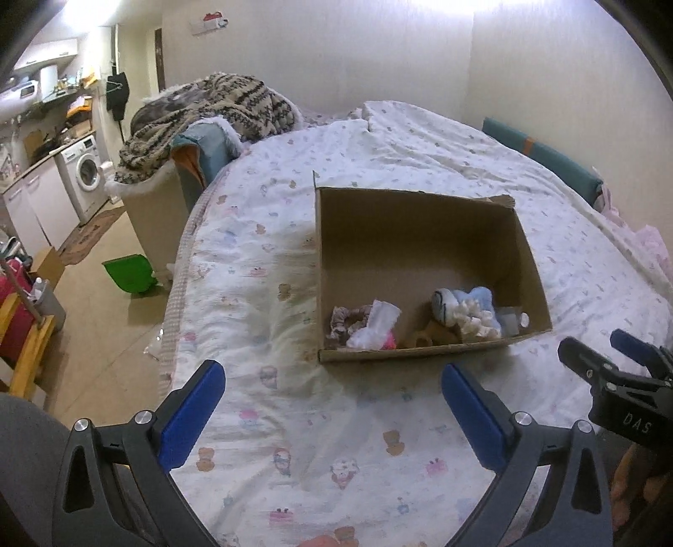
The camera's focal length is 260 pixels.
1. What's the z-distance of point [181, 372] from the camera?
Approx. 27.1 cm
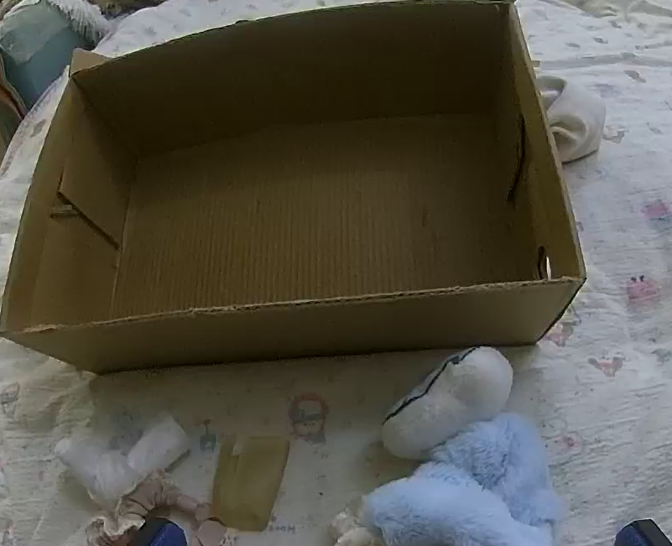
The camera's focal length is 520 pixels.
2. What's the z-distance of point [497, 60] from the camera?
Approx. 30.1 cm
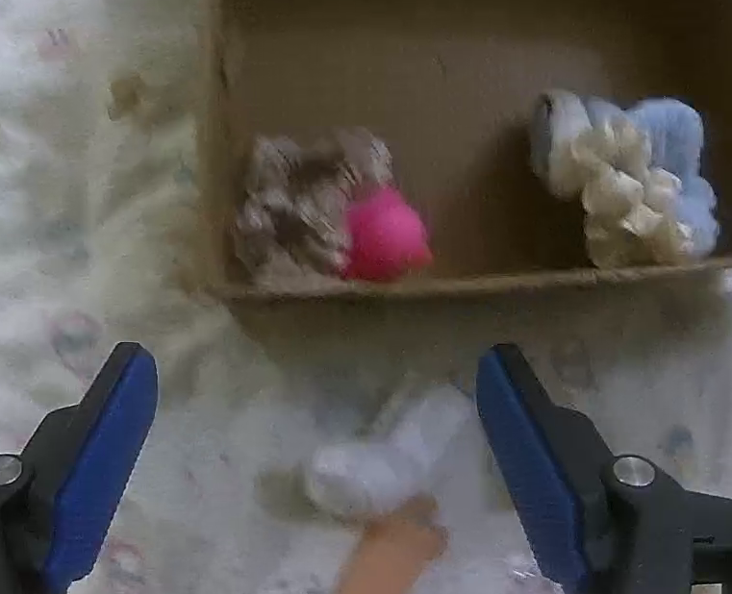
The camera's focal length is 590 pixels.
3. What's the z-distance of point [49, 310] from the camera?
Approx. 21.3 cm
